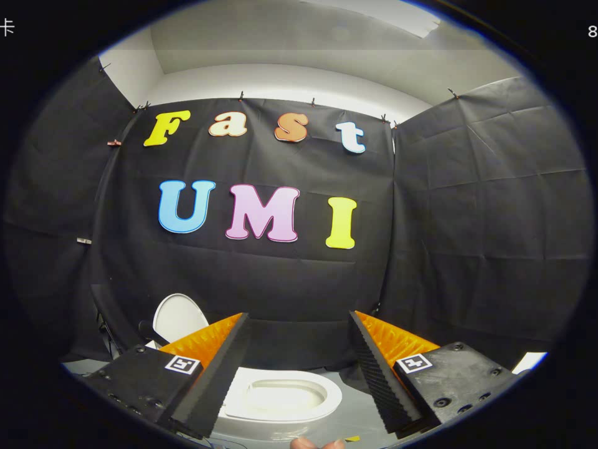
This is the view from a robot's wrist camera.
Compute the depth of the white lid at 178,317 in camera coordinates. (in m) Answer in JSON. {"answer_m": 0.440}
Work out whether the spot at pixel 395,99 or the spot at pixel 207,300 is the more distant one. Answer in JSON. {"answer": "spot at pixel 395,99"}
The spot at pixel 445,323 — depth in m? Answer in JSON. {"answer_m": 0.664}
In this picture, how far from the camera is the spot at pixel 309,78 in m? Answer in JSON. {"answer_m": 1.394}
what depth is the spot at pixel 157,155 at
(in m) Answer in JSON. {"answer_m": 0.936}
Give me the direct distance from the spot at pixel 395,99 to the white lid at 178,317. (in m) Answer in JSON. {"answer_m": 2.555}
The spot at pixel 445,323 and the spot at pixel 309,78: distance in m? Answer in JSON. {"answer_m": 2.362}
